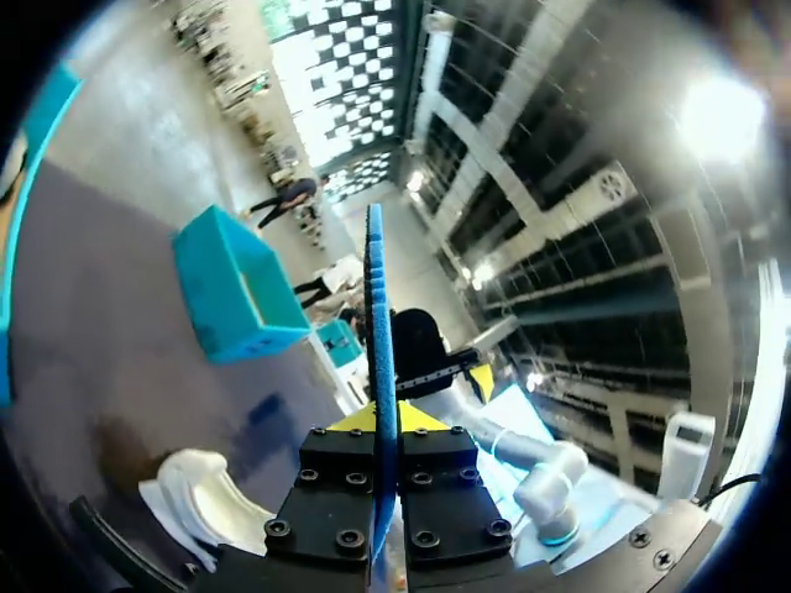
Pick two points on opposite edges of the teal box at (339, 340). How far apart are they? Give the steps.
Real size ≈ 27.3 cm
Opposite edges: (330, 323), (351, 361)
Size in pixels = sqrt((351 - 330)^2 + (361 - 323)^2) = 43 px
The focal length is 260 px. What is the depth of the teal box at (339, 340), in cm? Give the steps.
Distance = focal length * real size / size in pixels = 260 * 27.3 / 43 = 165.1 cm
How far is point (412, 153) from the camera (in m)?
6.905
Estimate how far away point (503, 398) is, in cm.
195.0
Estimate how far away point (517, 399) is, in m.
1.925
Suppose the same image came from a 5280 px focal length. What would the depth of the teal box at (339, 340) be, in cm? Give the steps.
Distance = focal length * real size / size in pixels = 5280 * 27.3 / 43 = 3352.2 cm
